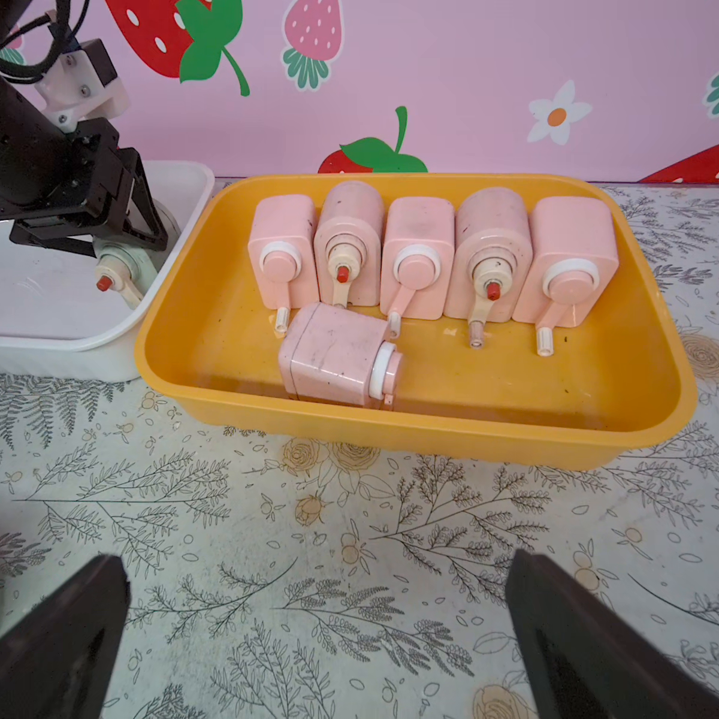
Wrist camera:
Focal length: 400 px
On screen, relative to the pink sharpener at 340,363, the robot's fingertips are lower.
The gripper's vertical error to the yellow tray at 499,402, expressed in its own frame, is 82 millimetres down.
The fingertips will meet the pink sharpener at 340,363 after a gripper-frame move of 14 millimetres to the right, 28 millimetres down and 156 millimetres forward.
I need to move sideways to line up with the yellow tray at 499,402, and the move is 139 millimetres to the right.
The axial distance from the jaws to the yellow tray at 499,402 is 199 millimetres.
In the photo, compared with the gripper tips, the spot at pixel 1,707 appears lower.
